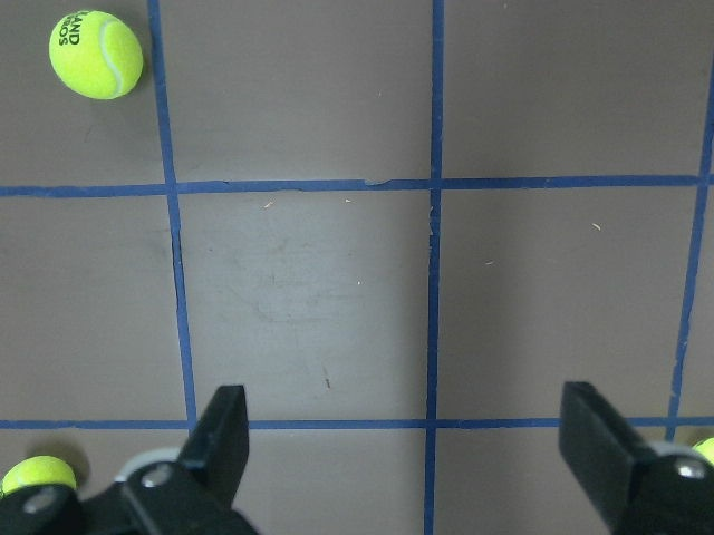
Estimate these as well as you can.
Q1. Estimate the distance from the camera to the spot at (240,453). Write numbers in words.
A1. Fourteen centimetres.

Q2. What's the depth to the spot at (673,159)? Write numbers in words.
A2. Forty-six centimetres.

Q3. Estimate how far from the lens the spot at (635,275) is. Write numbers in words.
A3. Forty-nine centimetres.

Q4. Between the spot at (78,22) and the spot at (104,427), what's closest to the camera?
A4. The spot at (78,22).

Q5. What's the distance to the spot at (504,455) from the camera position? Write numbers in words.
A5. Fifty-three centimetres.

Q6. Depth estimate for the spot at (357,417), please. Write numbers in words.
A6. Fifty-two centimetres.

